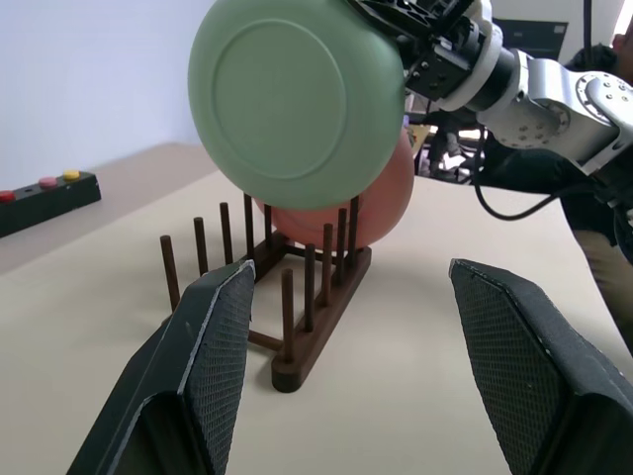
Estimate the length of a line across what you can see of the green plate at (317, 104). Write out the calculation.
True size ≈ 16.1 cm
Edge pixels: (191, 104), (403, 104)
Size in the image = 403 − 191 = 212 px
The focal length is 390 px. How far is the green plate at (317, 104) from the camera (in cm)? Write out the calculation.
Distance from the camera = focal length × true size / size in the image = 390 × 16.1 / 212 = 29.6 cm
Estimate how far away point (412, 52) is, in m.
0.274
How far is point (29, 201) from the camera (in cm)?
51.4
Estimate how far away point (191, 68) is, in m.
0.299
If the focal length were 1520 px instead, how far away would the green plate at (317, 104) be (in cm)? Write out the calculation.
Distance from the camera = focal length × true size / size in the image = 1520 × 16.1 / 212 = 115.4 cm
